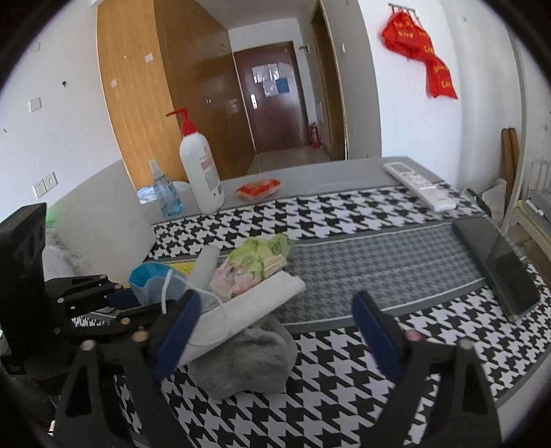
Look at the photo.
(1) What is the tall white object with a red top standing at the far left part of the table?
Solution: It is a pump bottle.
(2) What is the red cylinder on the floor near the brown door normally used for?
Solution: It looks like a fire extinguisher, which is used for putting out small fires.
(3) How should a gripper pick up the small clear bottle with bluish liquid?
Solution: Grip its sides gently, keeping it upright.
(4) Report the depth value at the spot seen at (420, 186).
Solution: Around 0.276 m.
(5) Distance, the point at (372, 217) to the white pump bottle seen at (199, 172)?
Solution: ~0.279 m
